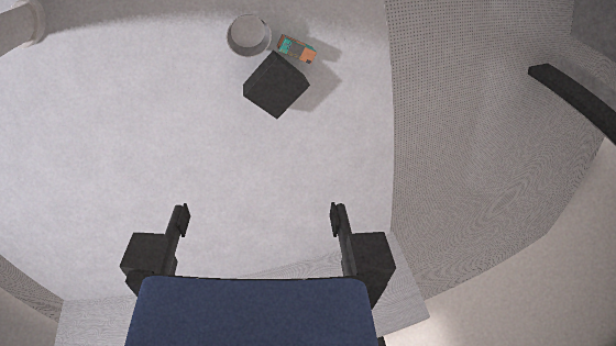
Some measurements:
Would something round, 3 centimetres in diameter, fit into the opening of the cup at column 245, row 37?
Yep
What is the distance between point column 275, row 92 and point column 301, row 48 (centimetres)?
About 8 centimetres
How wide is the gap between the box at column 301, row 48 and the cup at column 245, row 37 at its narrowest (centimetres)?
About 2 centimetres
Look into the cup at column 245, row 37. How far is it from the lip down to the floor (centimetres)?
About 4 centimetres
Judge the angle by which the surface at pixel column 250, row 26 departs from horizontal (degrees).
About 0 deg
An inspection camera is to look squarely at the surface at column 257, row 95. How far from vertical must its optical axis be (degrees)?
About 0 deg
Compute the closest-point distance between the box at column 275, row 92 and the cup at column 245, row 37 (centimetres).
About 2 centimetres
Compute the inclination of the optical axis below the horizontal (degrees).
About 47 deg
